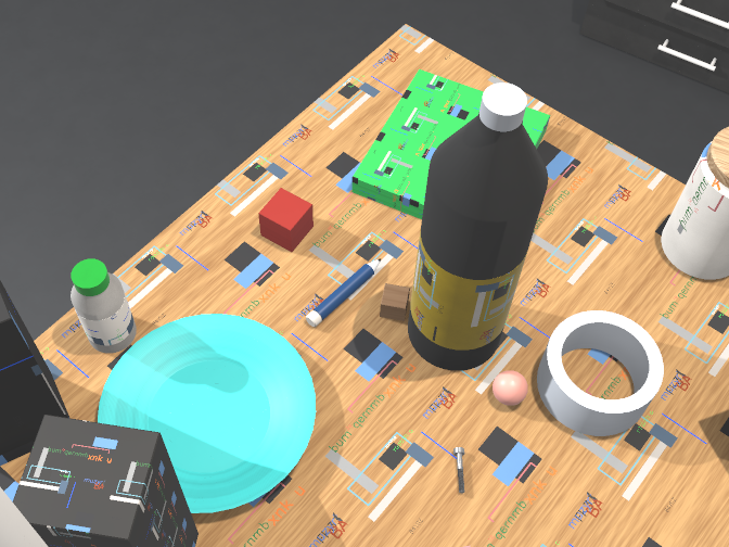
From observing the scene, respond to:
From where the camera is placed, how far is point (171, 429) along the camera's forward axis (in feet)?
2.70

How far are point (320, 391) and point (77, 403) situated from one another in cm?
21.8

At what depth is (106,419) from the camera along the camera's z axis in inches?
31.93

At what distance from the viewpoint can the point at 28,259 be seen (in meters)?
1.94

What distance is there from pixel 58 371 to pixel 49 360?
0.049ft

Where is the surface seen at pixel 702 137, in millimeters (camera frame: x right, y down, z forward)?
(776, -313, 2175)

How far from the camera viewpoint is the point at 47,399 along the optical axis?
0.76 m

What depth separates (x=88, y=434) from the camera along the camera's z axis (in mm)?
600

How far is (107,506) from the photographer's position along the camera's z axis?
22.63 inches

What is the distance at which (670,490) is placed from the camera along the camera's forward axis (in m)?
0.81

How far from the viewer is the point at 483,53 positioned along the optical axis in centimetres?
230.4

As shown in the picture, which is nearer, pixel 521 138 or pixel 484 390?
pixel 521 138

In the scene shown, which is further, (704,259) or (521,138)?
(704,259)

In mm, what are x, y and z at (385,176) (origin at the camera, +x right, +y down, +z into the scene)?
(21, -99, 956)

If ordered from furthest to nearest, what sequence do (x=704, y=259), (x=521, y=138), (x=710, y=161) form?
(x=704, y=259) > (x=710, y=161) > (x=521, y=138)

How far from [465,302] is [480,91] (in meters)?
0.34

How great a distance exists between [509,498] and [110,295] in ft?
1.26
